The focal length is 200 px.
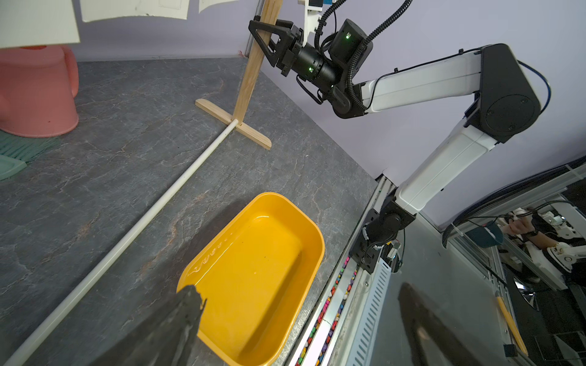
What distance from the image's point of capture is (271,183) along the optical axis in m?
0.51

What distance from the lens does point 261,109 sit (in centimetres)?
67.4

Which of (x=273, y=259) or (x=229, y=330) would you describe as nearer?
(x=229, y=330)

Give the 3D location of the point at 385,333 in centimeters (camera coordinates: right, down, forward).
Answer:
(18.5, 29.7, 42.5)

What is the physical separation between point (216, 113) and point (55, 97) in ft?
0.94

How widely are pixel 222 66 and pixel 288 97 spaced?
0.826 ft

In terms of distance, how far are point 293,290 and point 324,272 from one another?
108 millimetres

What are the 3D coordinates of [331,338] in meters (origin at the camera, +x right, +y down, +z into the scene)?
(0.065, 0.270, 0.374)

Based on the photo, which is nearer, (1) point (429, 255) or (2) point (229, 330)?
(2) point (229, 330)

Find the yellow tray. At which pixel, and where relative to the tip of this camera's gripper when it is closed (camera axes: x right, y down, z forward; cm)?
[253, 285], offset (-7.3, 12.1, 26.3)

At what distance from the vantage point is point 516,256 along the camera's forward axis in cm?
96.8

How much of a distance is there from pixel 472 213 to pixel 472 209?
0.01 meters

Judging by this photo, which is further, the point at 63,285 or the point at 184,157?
the point at 184,157

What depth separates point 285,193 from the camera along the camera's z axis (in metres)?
0.52

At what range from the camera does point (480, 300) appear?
635 mm

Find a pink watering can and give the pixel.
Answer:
(34,95)

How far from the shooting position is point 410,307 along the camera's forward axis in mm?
80

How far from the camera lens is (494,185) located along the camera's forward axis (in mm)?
627

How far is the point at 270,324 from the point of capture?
1.078 ft
